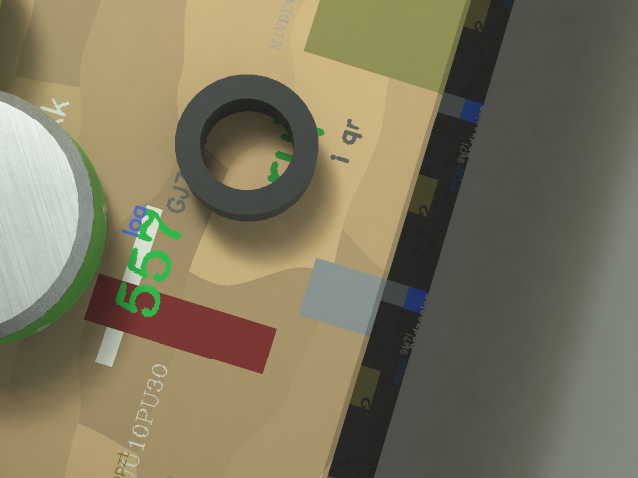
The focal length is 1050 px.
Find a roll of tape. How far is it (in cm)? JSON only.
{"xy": [233, 102], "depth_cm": 36.2}
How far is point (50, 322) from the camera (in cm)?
35.8
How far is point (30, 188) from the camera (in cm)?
33.7
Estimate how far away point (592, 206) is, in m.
0.615
